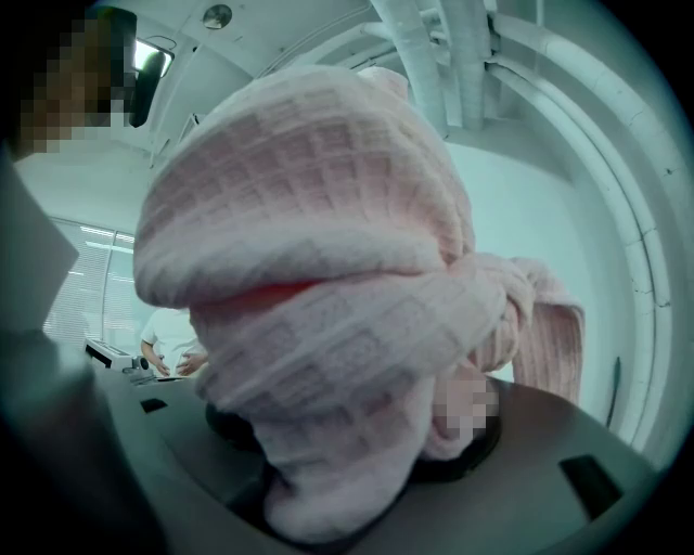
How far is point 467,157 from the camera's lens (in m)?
0.589

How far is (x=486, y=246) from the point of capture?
515 mm

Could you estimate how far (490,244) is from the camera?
509mm
